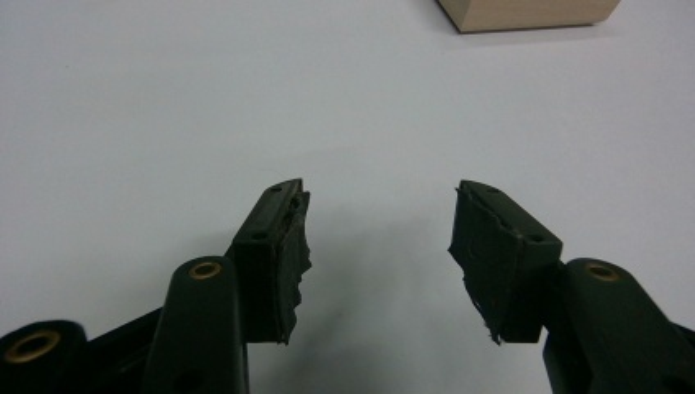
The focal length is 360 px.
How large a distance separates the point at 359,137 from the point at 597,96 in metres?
0.16

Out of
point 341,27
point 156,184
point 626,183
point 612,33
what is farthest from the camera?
point 612,33

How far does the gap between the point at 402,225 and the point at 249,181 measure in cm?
7.0

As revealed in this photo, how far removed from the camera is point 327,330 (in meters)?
0.13

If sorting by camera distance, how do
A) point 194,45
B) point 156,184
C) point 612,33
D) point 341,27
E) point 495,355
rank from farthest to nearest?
1. point 612,33
2. point 341,27
3. point 194,45
4. point 156,184
5. point 495,355

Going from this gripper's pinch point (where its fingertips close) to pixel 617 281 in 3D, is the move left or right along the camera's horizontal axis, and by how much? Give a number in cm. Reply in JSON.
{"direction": "right", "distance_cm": 4.0}

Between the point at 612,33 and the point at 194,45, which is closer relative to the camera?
the point at 194,45

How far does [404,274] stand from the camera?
0.14 m

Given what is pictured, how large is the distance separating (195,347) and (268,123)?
140 millimetres

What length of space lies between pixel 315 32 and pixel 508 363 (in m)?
0.21

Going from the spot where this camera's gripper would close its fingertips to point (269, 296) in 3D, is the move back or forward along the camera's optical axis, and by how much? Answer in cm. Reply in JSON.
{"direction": "back", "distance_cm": 3.9}

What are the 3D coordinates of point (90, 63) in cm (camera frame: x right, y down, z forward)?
(-13.8, -7.2, 19.0)

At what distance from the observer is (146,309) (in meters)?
0.12

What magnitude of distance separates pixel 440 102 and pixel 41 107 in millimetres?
202

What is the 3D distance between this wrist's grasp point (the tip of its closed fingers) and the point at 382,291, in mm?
37

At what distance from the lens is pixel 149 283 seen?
12.9 centimetres

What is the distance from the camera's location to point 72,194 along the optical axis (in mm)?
146

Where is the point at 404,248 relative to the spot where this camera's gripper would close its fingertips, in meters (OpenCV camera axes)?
(0.014, 0.014, 0.034)

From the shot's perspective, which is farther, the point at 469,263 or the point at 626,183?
the point at 626,183

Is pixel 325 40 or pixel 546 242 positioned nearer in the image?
pixel 546 242

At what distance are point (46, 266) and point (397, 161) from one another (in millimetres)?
147

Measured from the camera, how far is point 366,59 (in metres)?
0.21

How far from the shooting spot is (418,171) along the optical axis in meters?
0.17

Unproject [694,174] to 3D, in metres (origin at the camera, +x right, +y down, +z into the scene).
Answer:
(0.185, -0.012, 0.189)

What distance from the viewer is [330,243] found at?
0.14 m

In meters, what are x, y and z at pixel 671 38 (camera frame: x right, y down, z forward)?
(0.242, -0.119, 0.265)

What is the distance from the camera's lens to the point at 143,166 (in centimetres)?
15.7
